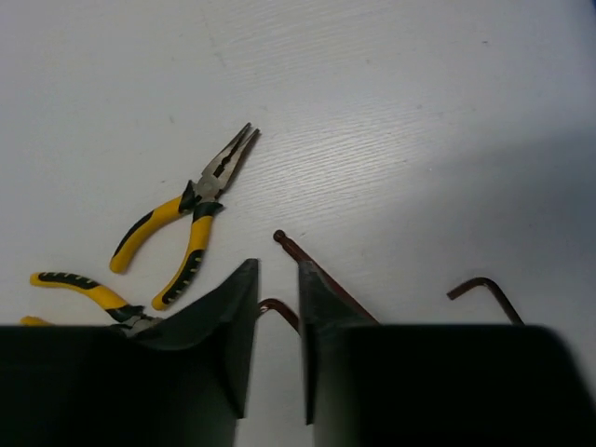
- In a left-to-right mirrored copy of this picture, which half holds the pliers located at (199, 196): right or left?
- right
- If a level laser beam moves downward across the image from its top, which of the thin dark hex key located at (479, 281) or the pliers located at (199, 196) does it cross first?
- the pliers
- From the camera's viewpoint, should the pliers located at (199, 196) be moved left or right to close the sideways gap to the thin dark hex key located at (479, 281)?
- right
